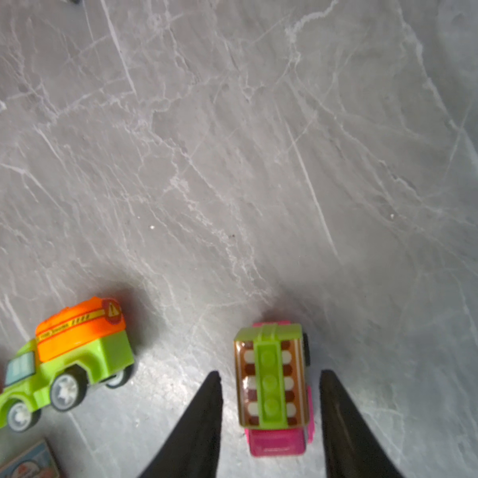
The pink truck at 272,389 sits 3.7 inches from the camera.
